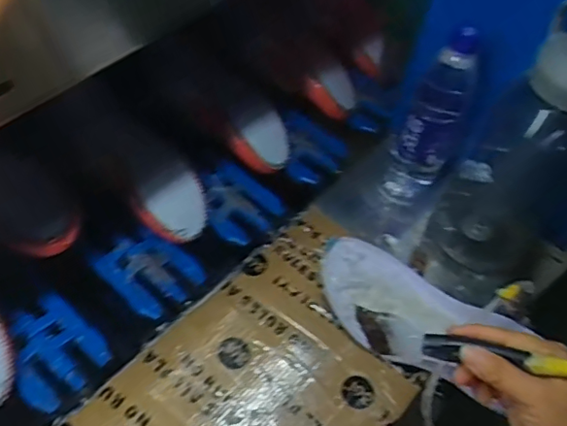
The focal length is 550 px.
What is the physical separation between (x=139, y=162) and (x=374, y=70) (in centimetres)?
42.5

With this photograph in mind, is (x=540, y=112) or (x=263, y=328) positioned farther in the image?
(x=263, y=328)

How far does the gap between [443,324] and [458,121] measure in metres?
0.250

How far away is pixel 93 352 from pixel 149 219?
0.170 meters

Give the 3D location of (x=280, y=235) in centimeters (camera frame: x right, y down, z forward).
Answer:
(-0.4, 2.7, 67.9)

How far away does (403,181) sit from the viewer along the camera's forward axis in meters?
0.738

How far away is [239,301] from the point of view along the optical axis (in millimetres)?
615

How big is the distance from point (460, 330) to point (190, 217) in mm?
400

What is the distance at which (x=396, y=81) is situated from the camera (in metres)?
0.848

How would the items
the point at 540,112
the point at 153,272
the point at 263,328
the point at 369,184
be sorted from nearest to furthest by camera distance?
the point at 540,112
the point at 263,328
the point at 153,272
the point at 369,184

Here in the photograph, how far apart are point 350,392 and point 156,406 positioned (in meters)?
0.198

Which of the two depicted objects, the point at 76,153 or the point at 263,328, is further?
the point at 76,153

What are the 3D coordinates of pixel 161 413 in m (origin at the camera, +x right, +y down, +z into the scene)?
(-0.119, 0.197, 0.540)

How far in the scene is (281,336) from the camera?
603mm

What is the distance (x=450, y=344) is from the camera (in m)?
0.400

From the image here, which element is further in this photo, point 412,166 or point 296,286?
point 412,166

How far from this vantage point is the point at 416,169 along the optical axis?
0.725 metres

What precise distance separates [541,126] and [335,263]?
25.6 centimetres

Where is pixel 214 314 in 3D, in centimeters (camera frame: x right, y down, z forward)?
(-7.6, 11.1, 60.3)

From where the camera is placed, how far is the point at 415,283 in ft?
2.081

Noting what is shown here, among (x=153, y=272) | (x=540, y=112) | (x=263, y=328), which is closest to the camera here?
(x=540, y=112)

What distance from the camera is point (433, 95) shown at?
70.2 centimetres

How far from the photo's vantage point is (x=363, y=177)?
795 mm
